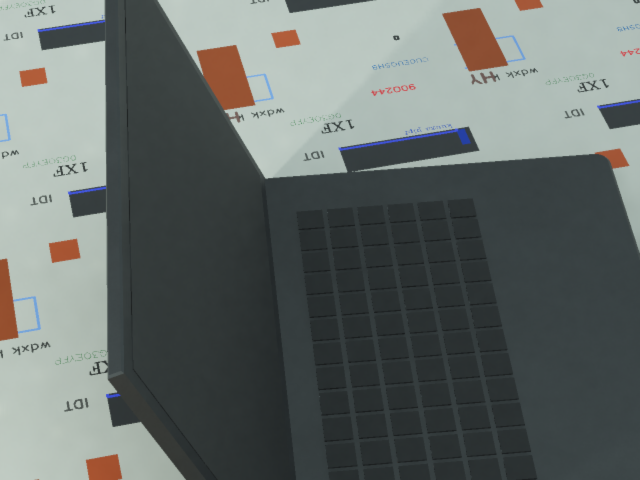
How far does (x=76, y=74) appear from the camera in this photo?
48.74 inches

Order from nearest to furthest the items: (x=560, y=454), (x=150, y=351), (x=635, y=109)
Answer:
(x=150, y=351) < (x=560, y=454) < (x=635, y=109)

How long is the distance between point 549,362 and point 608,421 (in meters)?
0.053

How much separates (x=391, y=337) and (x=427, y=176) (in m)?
0.143

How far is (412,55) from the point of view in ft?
4.091

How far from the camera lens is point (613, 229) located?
3.599 feet

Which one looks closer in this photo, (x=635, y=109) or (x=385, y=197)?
(x=385, y=197)

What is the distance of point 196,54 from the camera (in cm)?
125.2

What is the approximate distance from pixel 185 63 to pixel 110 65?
0.436 ft

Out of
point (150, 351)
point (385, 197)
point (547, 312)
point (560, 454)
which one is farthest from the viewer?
point (385, 197)

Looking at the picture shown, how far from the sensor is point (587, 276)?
106.8 centimetres

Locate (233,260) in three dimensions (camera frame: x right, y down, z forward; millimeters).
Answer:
(-48, 11, 993)

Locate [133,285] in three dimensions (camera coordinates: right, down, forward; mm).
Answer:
(-85, 21, 812)

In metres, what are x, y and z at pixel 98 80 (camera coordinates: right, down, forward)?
(-0.153, -0.110, 1.233)

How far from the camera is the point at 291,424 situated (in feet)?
3.239

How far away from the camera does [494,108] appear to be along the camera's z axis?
1203 mm

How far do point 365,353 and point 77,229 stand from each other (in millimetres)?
217

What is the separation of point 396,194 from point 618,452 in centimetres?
24.1

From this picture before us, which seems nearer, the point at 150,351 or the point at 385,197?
the point at 150,351

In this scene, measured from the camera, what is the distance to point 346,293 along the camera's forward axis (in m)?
1.061

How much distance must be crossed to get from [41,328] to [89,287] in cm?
4.3

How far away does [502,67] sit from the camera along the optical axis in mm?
1235

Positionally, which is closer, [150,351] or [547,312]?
[150,351]
